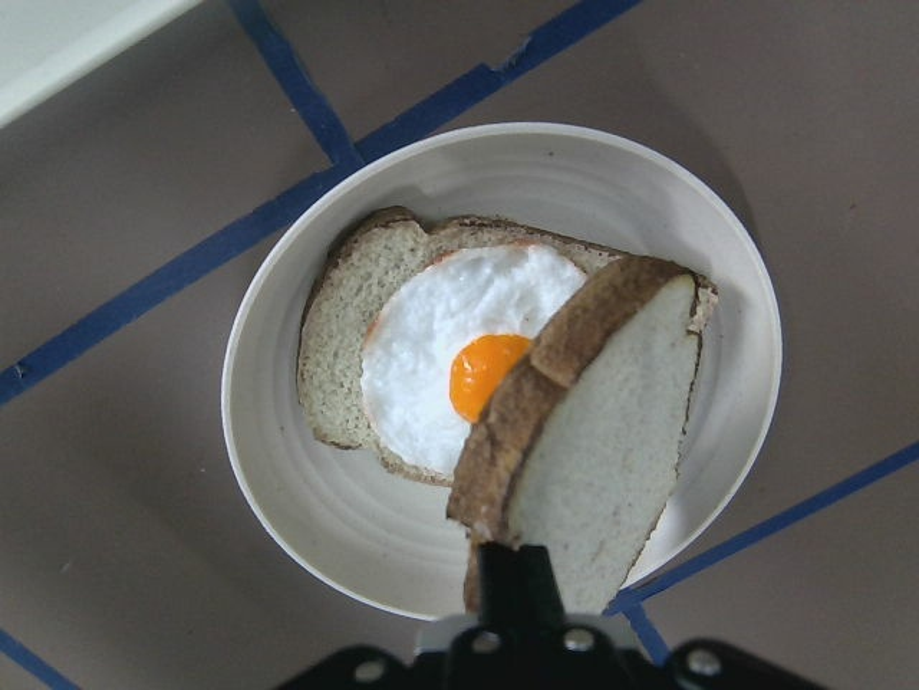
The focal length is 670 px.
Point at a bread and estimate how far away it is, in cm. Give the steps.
Pixel: (566, 467)
Endpoints: (526, 543), (680, 266)
Apparent span = sqrt((680 - 526)^2 + (543 - 266)^2) = 317 px
Actual span: about 8.5 cm
Depth = focal length * actual span / apparent span = 670 * 8.5 / 317 = 18.0 cm
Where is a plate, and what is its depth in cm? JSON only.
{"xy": [365, 528], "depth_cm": 26.9}
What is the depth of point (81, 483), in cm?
26.0
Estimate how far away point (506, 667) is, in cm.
10.7
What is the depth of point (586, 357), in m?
0.160
